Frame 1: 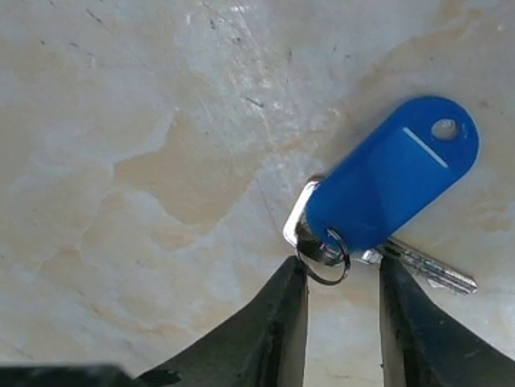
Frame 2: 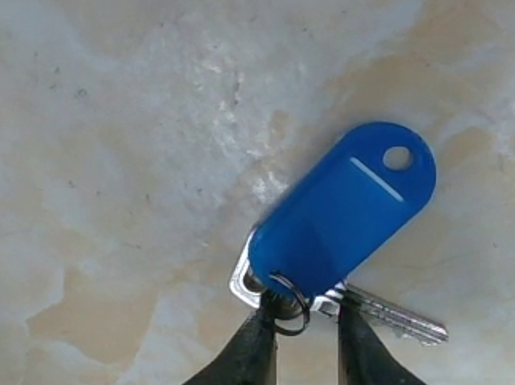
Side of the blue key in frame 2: right.
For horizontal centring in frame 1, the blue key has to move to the left.
